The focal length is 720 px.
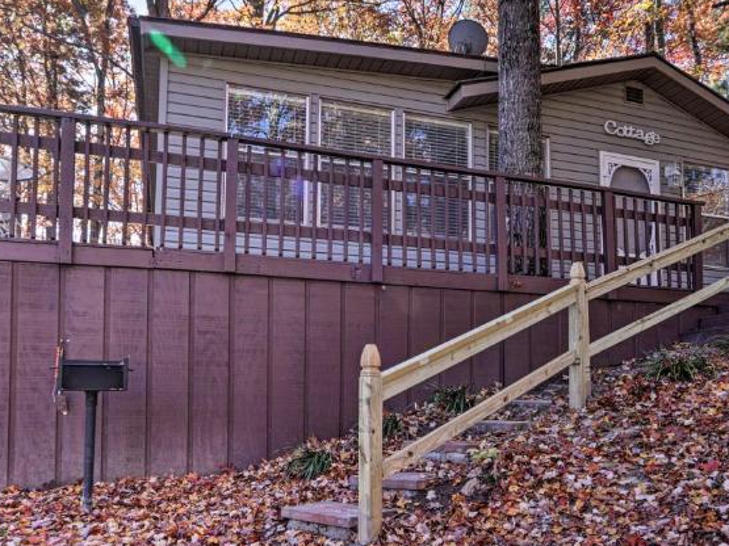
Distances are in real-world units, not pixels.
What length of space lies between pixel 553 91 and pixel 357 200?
519 cm

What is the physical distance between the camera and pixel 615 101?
11552mm

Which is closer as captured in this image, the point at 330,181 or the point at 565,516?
the point at 565,516

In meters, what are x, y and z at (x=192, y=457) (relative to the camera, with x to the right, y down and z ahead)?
(-1.48, 1.61, 6.38)

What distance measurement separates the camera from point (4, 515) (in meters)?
5.43

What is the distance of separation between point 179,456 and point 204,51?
5.53 m

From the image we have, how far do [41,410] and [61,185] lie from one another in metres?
1.86

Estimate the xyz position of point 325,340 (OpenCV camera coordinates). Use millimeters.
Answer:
(-362, 650, 6920)

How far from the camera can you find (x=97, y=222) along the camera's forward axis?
21.5 feet

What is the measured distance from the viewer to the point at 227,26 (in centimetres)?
911

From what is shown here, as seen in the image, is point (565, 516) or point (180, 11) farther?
point (180, 11)

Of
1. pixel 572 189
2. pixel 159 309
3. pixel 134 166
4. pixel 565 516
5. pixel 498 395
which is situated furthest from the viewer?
pixel 134 166

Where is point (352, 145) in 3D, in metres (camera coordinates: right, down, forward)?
(-0.14, -1.79, 10.26)

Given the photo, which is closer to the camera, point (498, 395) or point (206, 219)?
point (498, 395)

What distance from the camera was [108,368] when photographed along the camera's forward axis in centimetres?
549

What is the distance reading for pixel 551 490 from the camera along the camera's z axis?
4.45 metres

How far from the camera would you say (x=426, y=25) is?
22.1 meters

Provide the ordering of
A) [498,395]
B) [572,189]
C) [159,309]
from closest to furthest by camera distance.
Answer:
[498,395], [159,309], [572,189]

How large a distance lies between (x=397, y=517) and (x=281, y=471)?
1778 millimetres

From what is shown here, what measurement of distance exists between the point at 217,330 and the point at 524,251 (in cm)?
339

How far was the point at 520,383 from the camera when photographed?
18.3 feet

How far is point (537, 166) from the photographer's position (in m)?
8.51

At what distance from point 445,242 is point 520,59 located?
2.84m
